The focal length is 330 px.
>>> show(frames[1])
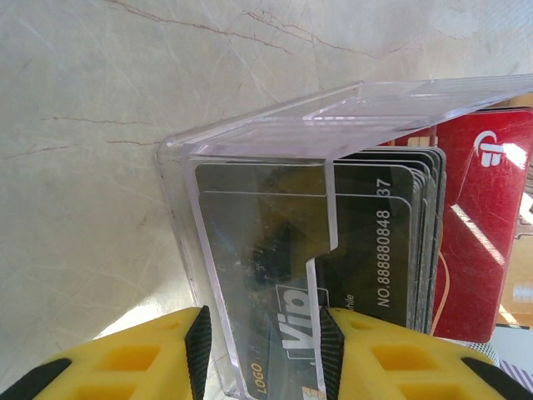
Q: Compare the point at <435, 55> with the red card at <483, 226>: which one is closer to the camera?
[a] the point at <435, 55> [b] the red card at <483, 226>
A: [b]
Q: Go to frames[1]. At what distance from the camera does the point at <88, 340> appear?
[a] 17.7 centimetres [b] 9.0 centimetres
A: [b]
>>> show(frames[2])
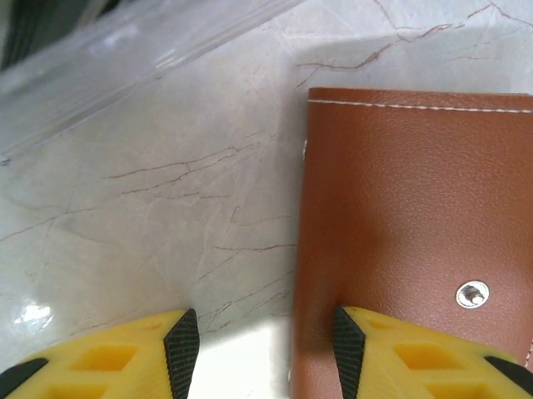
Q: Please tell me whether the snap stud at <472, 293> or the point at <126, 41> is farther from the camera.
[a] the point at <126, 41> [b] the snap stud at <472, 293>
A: [b]
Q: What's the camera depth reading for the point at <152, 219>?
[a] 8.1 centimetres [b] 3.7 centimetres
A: [a]
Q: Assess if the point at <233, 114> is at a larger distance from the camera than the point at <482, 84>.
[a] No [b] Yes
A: [a]
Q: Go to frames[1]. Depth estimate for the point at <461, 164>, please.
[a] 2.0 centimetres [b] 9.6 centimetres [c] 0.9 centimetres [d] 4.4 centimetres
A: [b]
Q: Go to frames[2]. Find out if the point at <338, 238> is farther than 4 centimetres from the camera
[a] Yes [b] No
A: [a]
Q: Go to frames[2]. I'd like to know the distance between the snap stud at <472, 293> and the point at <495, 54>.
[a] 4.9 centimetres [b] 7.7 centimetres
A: [b]
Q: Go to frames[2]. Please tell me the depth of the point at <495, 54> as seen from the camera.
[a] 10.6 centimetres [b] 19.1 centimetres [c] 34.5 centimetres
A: [a]
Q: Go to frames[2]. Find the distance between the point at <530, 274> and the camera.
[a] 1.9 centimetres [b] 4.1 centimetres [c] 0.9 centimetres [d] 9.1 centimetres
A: [d]
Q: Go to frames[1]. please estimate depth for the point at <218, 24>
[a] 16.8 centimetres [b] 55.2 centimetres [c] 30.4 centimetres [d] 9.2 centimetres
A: [d]
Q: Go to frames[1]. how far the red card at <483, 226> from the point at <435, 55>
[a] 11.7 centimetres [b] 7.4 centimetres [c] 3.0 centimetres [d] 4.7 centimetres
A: [a]
